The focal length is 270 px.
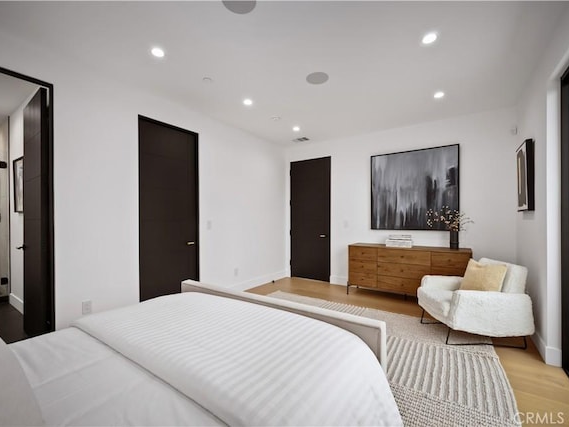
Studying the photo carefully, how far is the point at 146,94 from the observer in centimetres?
307

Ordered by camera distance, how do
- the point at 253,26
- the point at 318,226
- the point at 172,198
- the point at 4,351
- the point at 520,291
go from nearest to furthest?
the point at 4,351
the point at 253,26
the point at 520,291
the point at 172,198
the point at 318,226

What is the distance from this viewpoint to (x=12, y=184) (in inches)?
101

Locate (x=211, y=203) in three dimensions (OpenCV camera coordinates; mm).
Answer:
(-1052, -145, 3855)

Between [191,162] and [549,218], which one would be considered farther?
[191,162]

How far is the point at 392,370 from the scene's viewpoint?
2056mm

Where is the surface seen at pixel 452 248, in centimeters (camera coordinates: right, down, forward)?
(224, 47, 361)

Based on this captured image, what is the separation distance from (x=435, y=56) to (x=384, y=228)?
256 cm

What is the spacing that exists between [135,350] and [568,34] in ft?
10.5

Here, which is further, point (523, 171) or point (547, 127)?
point (523, 171)

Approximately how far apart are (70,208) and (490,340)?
4.10m

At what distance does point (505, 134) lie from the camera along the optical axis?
11.5ft

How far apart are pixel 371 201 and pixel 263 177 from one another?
1.91m

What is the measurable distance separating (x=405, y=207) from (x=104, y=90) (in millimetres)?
4119

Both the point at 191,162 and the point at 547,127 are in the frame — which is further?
the point at 191,162

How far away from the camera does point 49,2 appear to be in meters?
1.79

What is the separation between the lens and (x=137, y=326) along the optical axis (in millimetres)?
1374

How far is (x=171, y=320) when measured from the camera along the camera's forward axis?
146 cm

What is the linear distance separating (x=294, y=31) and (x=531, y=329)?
312 centimetres

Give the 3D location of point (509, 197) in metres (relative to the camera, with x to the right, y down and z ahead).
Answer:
(2.88, -0.21, 3.47)

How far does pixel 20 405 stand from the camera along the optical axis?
0.71 metres

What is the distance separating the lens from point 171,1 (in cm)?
176

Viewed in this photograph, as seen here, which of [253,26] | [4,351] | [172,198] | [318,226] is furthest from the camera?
[318,226]
